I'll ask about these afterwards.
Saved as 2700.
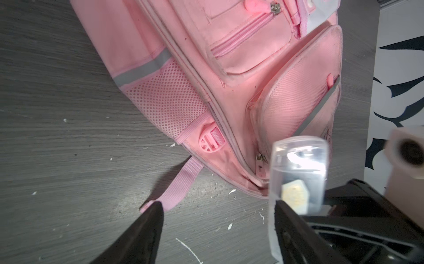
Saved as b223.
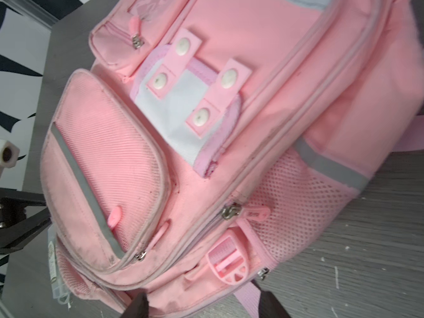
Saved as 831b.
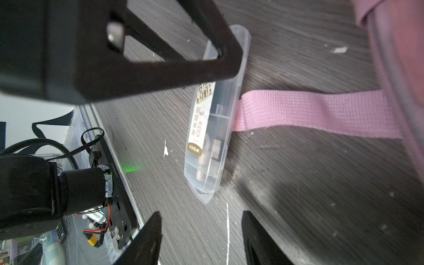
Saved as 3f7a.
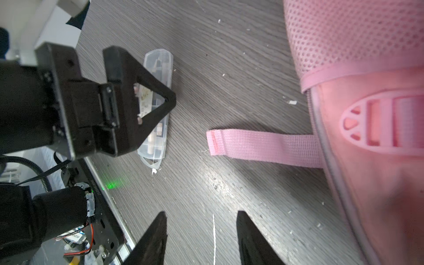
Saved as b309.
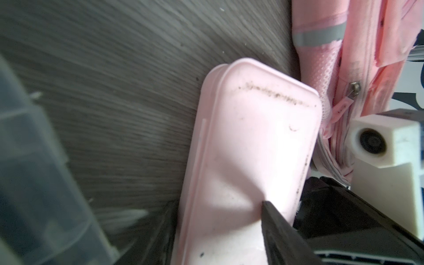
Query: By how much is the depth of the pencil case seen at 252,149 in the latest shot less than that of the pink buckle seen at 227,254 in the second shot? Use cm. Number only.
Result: 9.6
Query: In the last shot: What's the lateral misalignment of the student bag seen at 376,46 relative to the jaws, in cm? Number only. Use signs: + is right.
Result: 15.1
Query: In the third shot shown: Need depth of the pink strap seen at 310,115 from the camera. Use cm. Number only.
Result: 9.3
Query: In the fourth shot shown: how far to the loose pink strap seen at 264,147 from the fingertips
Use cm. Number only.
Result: 7.5
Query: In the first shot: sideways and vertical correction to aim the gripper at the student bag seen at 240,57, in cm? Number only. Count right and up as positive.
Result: [2.7, 7.9]
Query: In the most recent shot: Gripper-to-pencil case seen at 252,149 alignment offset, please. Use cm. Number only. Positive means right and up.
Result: [2.1, 4.0]
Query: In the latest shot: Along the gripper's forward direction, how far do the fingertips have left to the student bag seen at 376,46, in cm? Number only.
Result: 9.2
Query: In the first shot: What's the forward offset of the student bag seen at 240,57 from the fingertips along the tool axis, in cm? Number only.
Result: 10.5
